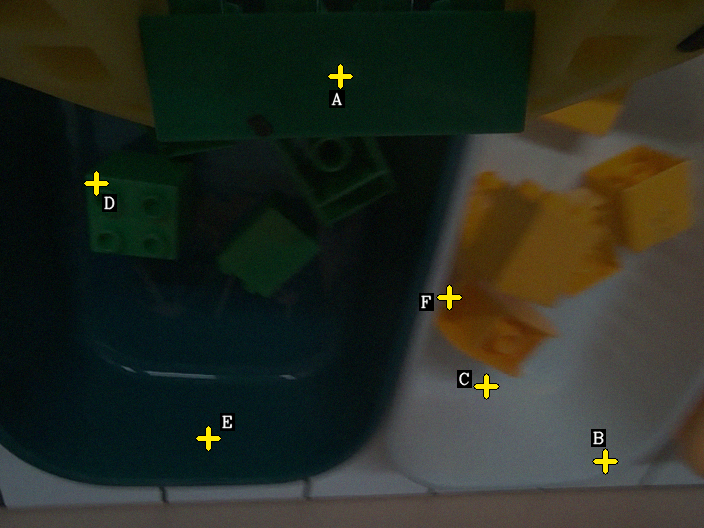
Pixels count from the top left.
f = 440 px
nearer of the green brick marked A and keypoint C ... The green brick marked A.
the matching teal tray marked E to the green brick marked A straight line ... 205 millimeters.
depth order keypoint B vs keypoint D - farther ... Keypoint B.
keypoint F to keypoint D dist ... 167 millimeters.
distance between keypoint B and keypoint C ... 76 millimeters.
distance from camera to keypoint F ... 227 millimeters.
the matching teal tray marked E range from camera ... 218 millimeters.
